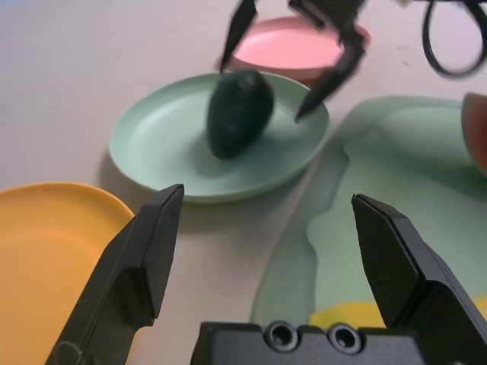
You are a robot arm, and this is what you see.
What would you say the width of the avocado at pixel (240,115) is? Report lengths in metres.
0.051
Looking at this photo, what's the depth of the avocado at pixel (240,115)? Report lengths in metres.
0.237
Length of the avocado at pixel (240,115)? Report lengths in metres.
0.076
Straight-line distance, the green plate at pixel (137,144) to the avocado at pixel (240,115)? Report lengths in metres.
0.104
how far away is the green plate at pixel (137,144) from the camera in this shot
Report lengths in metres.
0.276
